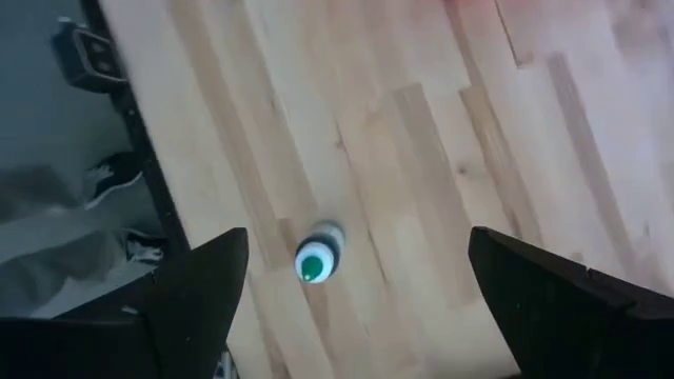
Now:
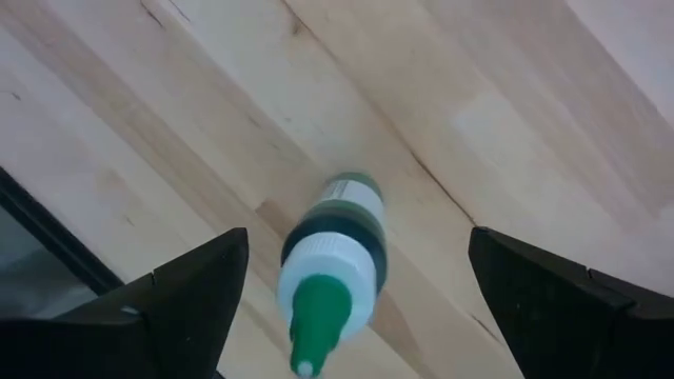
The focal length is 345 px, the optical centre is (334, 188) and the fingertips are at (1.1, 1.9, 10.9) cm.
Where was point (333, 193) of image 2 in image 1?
[326, 229]
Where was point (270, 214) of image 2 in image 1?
[284, 225]
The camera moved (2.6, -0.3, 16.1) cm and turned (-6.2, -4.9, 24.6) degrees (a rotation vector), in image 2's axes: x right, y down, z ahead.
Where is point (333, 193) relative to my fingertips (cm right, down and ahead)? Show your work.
In image 1: (326, 229)
Lens distortion: small
With the camera's turn undone = (326, 229) rotated by (6.2, 4.9, -24.6) degrees = (364, 186)
Parallax in x = 364 - 333 = 31 px
Pixels from centre = 364 - 334 = 30 px
Depth = (focal length × move right - pixels from centre × move ahead) / parallax = (345 × 2.6 - 30 × 16.1) / 31 = (897 - 483) / 31 = 414 / 31 = 13.4 cm
Right of the camera = (x - centre x) × depth / focal length = (333 - 334) × 13.4 / 345 = 0.0 cm
Down from the camera = (y - centre y) × depth / focal length = (193 - 188) × 13.4 / 345 = 0.2 cm
Offset = (right, down, depth) - fingertips = (0.0, 0.2, 13.4) - (1.1, 1.9, 10.9) = (-1.1, -1.7, 2.5) cm
Would closing now pinch that exact spot? no
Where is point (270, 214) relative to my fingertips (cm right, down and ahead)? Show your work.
In image 1: (284, 225)
Lens distortion: small
With the camera's turn undone = (284, 225) rotated by (6.2, 4.9, -24.6) degrees = (325, 199)
Parallax in x = 325 - 270 = 55 px
Pixels from centre = 325 - 334 = -9 px
Depth = (focal length × move right - pixels from centre × move ahead) / parallax = (345 × 2.6 - (-9) × 16.1) / 55 = (897 - (-144.9)) / 55 = 1041.9 / 55 = 18.9 cm
Right of the camera = (x - centre x) × depth / focal length = (270 - 334) × 18.9 / 345 = -3.5 cm
Down from the camera = (y - centre y) × depth / focal length = (214 - 188) × 18.9 / 345 = 1.4 cm
Offset = (right, down, depth) - fingertips = (-3.5, 1.4, 18.9) - (1.1, 1.9, 10.9) = (-4.6, -0.5, 8.0) cm
Would closing now pinch that exact spot? no
